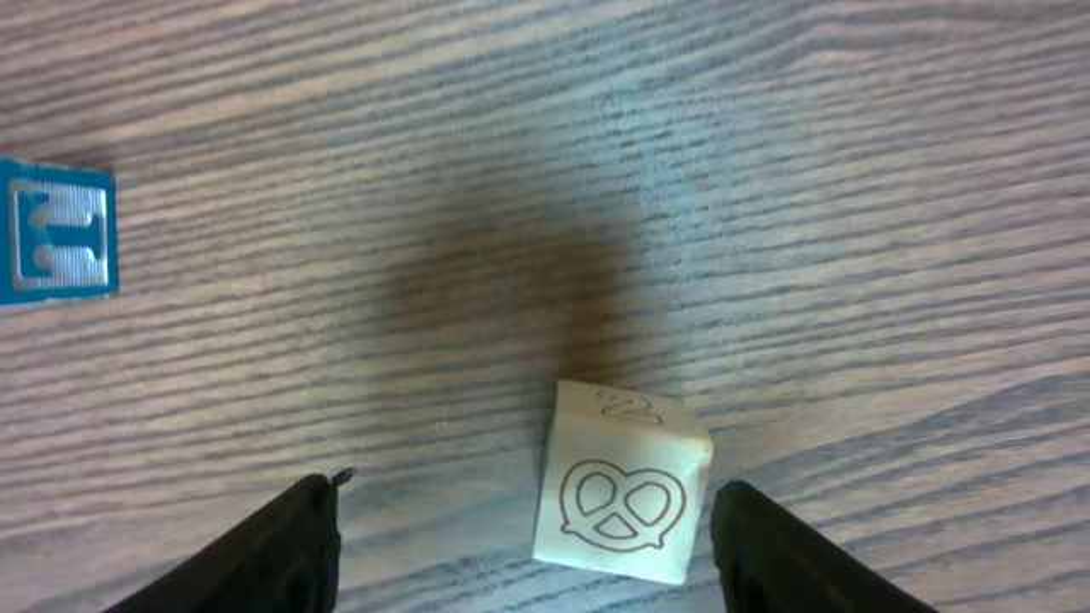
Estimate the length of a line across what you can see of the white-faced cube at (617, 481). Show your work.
Real span ≈ 3.0 cm
Edges: (545, 468), (702, 496)
Apparent span = √((702 - 545)² + (496 - 468)²) = 159 px
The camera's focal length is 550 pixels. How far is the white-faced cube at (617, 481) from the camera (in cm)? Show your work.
Depth = focal length · real span / apparent span = 550 · 3.0 / 159 = 10.4 cm
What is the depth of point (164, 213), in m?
0.133
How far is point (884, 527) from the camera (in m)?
0.131
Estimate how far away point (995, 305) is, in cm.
12.4
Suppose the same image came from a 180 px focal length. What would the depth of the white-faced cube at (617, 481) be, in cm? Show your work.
Depth = focal length · real span / apparent span = 180 · 3.0 / 159 = 3.4 cm
